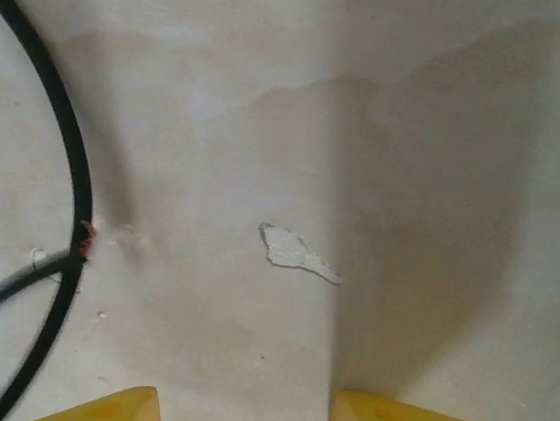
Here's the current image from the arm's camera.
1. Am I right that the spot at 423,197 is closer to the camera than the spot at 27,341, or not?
Yes.
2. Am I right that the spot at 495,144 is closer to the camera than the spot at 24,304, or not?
Yes.
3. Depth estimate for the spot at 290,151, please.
7.8 cm.
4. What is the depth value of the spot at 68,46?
8.0 cm.
